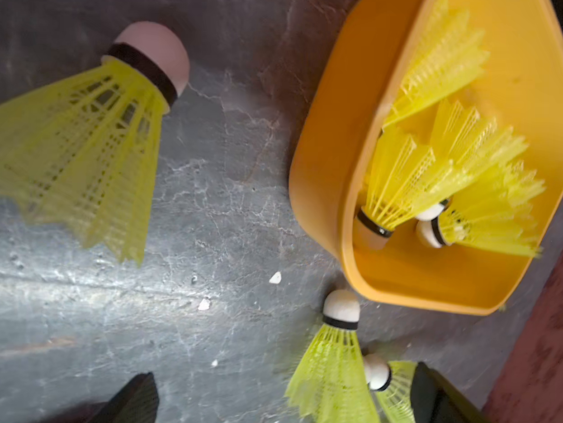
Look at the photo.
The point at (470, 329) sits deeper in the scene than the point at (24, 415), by 27.9 cm.
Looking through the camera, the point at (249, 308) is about 19.8 cm away.
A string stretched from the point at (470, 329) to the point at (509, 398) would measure 33.0 cm.
